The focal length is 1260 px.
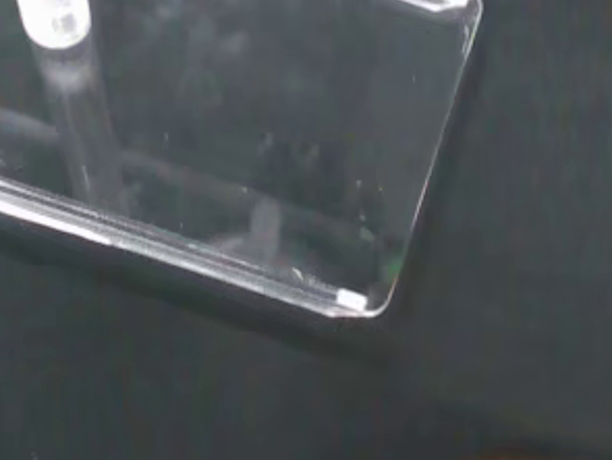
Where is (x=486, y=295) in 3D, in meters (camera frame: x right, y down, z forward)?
(0.044, 0.016, 0.307)

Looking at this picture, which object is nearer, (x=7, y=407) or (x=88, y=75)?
(x=7, y=407)

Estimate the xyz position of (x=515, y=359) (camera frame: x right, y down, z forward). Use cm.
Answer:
(5.0, 3.1, 30.2)

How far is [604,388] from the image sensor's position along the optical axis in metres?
0.301

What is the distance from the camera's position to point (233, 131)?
31.4 cm

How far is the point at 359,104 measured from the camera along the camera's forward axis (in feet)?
1.049

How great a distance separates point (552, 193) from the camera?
317mm

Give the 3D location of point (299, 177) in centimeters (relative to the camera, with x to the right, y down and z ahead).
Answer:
(-0.2, -1.3, 31.2)

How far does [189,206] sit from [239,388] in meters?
0.046

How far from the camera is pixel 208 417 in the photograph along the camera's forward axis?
11.48 inches

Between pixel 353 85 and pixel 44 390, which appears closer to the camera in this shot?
pixel 44 390

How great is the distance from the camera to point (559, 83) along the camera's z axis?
32.8 cm

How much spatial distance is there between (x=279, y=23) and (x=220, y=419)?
103 millimetres

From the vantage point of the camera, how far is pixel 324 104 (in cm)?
31.9

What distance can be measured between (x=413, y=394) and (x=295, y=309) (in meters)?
0.035

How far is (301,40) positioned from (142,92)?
0.140 ft

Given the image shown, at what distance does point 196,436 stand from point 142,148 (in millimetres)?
72

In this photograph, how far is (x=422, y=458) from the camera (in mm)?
292

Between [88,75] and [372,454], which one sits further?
[88,75]

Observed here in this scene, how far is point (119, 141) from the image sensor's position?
311 mm

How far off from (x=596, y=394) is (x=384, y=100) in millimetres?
90
